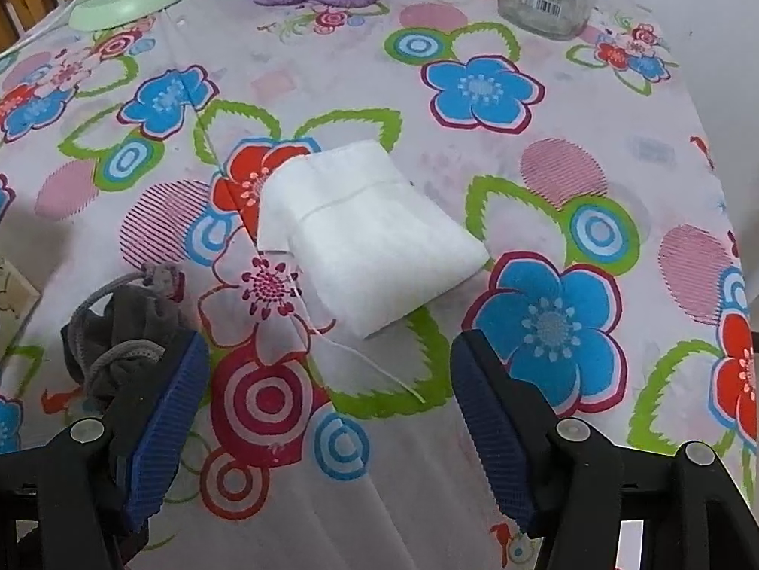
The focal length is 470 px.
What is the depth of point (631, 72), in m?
0.299
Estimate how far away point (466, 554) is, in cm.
13.2
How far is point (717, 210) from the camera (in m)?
0.212
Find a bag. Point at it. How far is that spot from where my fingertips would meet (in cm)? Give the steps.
Where the fingertips would meet: pixel (332, 347), depth ≈ 12.9 cm
Bag: pixel (374, 243), depth ≈ 19.1 cm
Forward = object depth − fingertip depth = 19.1 − 12.9 = 6.2 cm
Right of the fingertips ≈ 1.8 cm
Down from the fingertips ≈ -2.7 cm
Distance = √(forward² + right² + down²) = √(6.2² + 1.8² + (-2.7)²) = 7.0 cm
